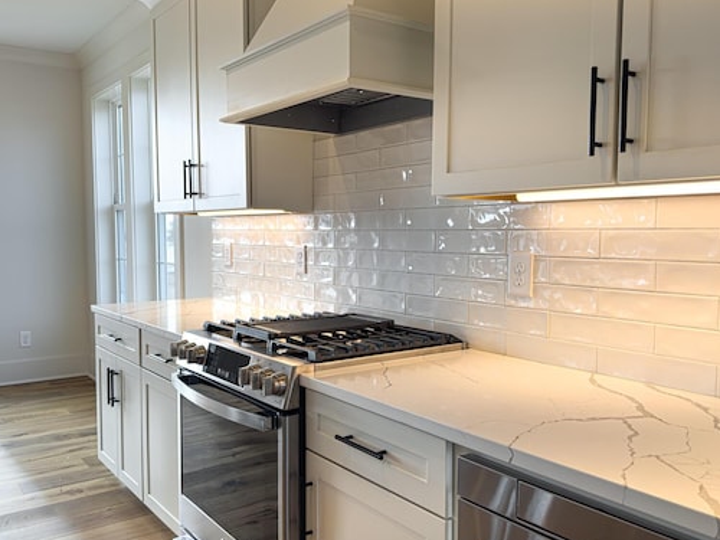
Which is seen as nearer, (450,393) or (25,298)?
(450,393)

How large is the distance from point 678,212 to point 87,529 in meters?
2.60

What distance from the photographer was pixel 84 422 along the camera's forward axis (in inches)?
166

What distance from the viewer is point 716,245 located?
143 cm

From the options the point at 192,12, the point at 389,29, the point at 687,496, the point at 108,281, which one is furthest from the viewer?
the point at 108,281

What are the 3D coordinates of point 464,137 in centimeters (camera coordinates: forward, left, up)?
(157, -25, 32)

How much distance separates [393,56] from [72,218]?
447 cm

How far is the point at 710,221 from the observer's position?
1.44 meters

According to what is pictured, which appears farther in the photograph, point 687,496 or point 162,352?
point 162,352

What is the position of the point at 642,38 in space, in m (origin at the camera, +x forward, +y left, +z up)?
(1.20, -0.52, 0.43)

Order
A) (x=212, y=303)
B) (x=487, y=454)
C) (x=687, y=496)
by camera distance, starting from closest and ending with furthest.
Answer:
(x=687, y=496)
(x=487, y=454)
(x=212, y=303)

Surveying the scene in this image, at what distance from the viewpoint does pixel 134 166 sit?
14.5 ft

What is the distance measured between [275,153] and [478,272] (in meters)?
1.03

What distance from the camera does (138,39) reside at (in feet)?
13.8

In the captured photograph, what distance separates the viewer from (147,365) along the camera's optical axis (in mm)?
2654

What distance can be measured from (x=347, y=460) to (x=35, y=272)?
15.1 ft

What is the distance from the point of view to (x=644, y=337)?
5.16 ft

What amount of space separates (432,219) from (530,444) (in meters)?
1.10

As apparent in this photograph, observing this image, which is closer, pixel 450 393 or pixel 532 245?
pixel 450 393

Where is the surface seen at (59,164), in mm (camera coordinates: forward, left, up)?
(5329, 2504, 876)

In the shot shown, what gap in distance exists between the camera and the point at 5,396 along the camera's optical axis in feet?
15.9

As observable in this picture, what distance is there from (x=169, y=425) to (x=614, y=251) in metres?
1.76

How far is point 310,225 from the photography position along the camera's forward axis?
2.71 metres
